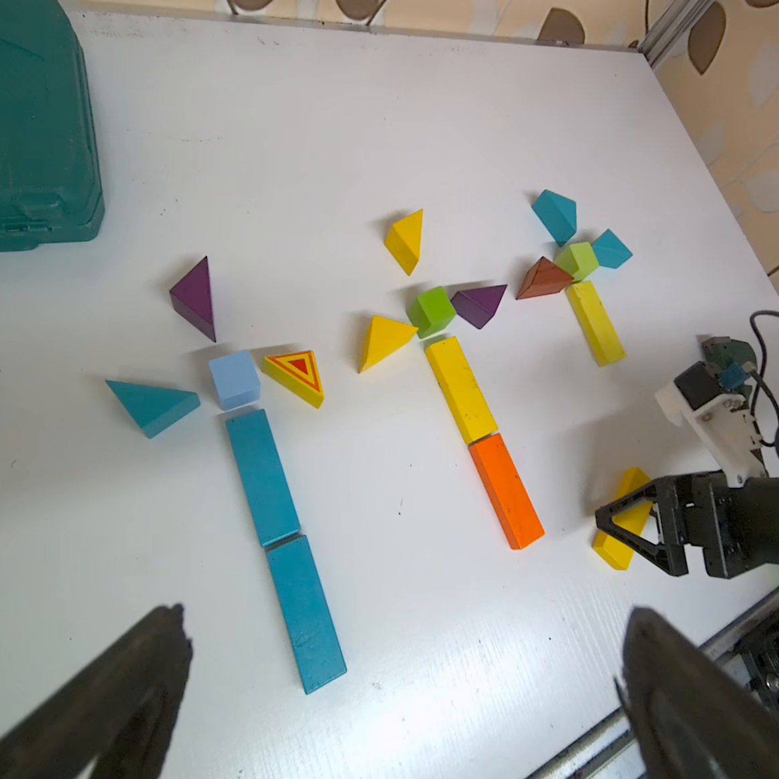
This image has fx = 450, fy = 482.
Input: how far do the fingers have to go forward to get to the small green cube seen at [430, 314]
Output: 315 mm
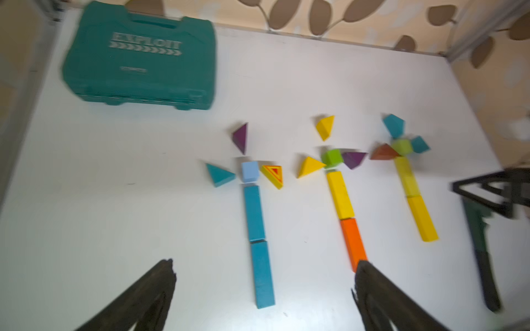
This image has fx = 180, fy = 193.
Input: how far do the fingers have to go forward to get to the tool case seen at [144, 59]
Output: 323 mm
